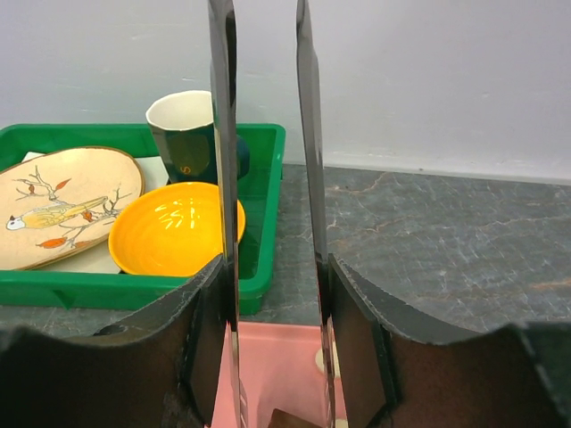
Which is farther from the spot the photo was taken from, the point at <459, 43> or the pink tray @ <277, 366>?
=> point at <459, 43>
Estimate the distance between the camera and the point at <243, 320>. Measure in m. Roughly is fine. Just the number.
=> 0.31
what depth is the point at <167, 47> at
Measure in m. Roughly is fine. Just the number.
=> 0.43
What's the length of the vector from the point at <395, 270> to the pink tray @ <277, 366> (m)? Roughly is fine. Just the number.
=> 0.15
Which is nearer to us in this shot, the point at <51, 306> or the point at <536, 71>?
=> point at <51, 306>
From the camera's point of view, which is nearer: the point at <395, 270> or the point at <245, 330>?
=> point at <245, 330>
